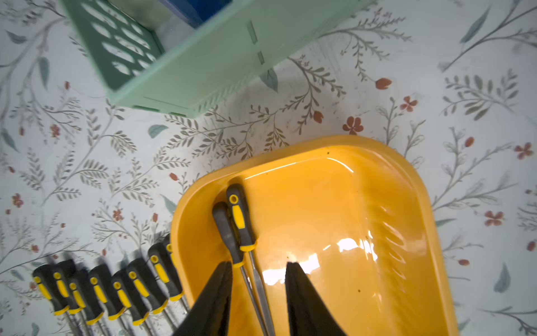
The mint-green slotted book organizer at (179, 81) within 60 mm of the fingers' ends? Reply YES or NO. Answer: NO.
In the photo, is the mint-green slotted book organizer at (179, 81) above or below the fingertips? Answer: Above.
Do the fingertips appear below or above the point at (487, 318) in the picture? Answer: Above.
